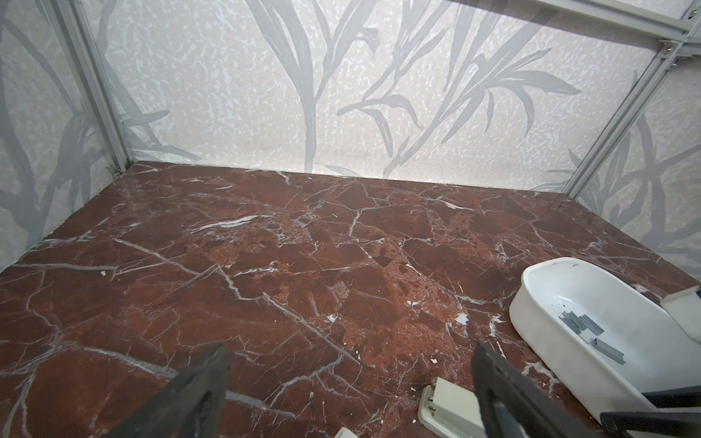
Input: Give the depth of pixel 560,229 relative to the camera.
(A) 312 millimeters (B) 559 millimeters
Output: (B)
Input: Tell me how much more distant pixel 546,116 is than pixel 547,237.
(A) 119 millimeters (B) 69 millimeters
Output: (A)
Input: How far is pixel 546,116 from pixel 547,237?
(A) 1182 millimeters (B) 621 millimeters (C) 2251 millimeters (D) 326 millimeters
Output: (D)
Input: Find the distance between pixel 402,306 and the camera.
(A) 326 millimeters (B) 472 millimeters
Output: (A)
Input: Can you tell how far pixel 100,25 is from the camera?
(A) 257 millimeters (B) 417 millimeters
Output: (B)
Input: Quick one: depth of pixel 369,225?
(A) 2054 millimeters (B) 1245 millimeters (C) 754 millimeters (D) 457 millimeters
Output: (D)
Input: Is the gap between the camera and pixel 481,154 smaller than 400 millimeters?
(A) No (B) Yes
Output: (A)
